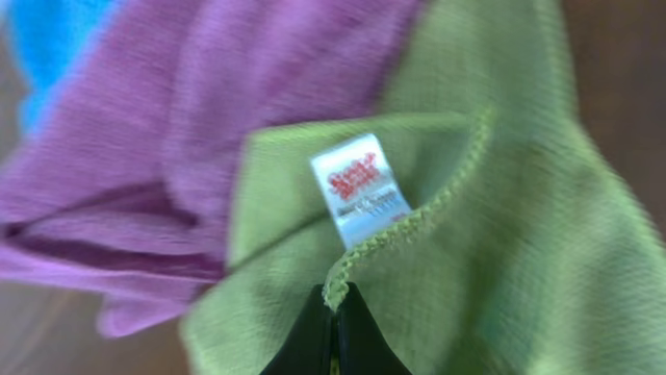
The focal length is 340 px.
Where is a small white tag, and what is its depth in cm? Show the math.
Position in the image: (366, 202)
Edge pixels: (327, 205), (391, 174)
Size in the image = √((391 - 327)² + (205 - 174)²) = 71 px
Physical size ≈ 2.5 cm
Depth = focal length · physical size / size in the image = 340 · 2.5 / 71 = 12.0 cm
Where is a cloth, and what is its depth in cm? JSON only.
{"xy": [204, 71], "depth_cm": 14.0}
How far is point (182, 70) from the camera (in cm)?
15.4
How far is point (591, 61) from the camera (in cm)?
10.3
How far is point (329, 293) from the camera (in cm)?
8.6
